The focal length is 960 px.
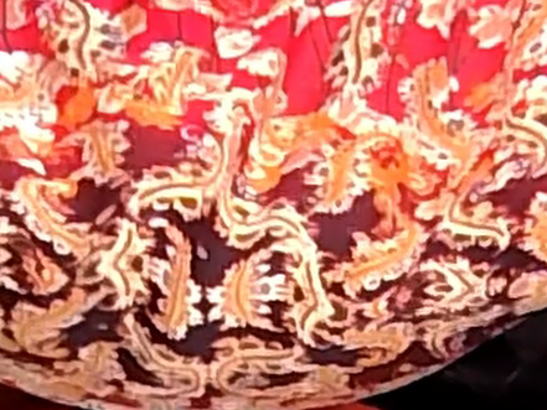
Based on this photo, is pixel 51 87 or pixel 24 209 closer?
pixel 51 87

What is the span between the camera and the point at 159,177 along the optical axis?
29.4 centimetres

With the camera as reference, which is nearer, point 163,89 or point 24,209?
point 163,89

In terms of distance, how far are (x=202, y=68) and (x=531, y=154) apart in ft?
0.30

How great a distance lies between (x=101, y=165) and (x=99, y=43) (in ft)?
0.15

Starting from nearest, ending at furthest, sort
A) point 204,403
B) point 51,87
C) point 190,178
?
point 51,87 → point 190,178 → point 204,403

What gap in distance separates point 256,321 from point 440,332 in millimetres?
65

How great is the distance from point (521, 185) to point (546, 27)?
5.6cm

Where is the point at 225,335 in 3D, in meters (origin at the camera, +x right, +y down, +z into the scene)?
(-0.016, 0.045, 0.335)

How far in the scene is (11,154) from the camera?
10.78 inches

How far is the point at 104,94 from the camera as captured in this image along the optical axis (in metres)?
0.27

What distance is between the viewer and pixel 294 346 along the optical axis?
327mm

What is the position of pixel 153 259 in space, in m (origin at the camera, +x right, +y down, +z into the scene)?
(-0.038, 0.018, 0.320)

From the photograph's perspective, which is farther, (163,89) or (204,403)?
(204,403)

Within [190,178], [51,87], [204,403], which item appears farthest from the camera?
[204,403]

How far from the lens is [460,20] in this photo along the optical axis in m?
0.22

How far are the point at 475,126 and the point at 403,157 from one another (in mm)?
25

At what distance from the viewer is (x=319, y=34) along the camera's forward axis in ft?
0.74

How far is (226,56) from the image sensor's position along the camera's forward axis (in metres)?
0.24

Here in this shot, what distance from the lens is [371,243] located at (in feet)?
0.90

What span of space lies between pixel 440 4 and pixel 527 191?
72 millimetres

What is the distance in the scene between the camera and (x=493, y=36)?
0.21m

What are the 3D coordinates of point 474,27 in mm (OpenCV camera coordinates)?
(45, -40, 214)
